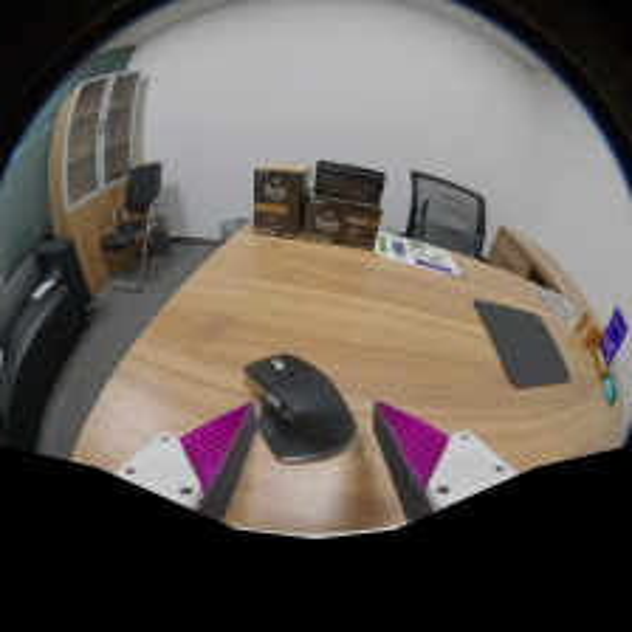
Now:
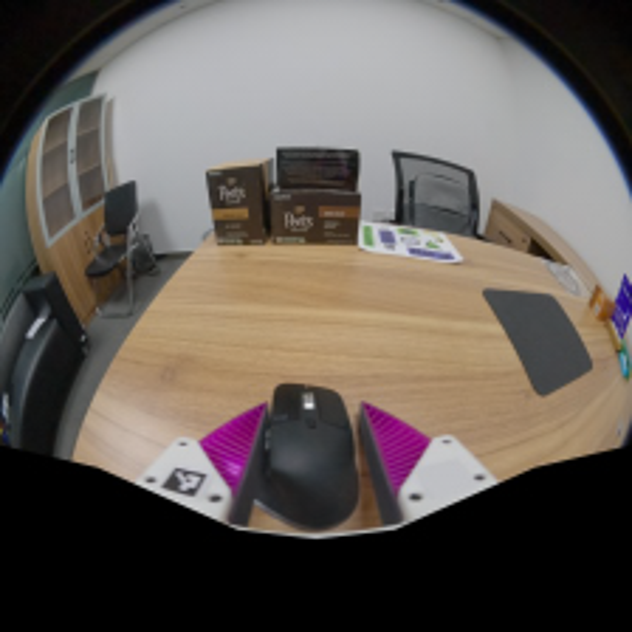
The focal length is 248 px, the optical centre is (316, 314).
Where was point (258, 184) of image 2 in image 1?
[298, 187]
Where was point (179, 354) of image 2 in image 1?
[224, 314]
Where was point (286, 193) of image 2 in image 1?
[321, 198]
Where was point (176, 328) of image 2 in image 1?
[220, 295]
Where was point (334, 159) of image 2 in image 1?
[364, 177]
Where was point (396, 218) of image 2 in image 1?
[407, 233]
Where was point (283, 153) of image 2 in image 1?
[323, 165]
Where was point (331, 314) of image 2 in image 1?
[350, 300]
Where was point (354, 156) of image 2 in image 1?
[380, 177]
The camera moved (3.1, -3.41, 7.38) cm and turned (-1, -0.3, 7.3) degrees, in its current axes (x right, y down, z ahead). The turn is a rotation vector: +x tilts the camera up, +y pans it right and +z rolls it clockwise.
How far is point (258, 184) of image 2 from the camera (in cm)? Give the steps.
In image 1: (298, 187)
Lens distortion: too large to triangulate
Depth ≈ 34.1 cm
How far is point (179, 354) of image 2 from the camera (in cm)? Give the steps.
In image 1: (224, 314)
Lens distortion: too large to triangulate
Depth ≈ 24.1 cm
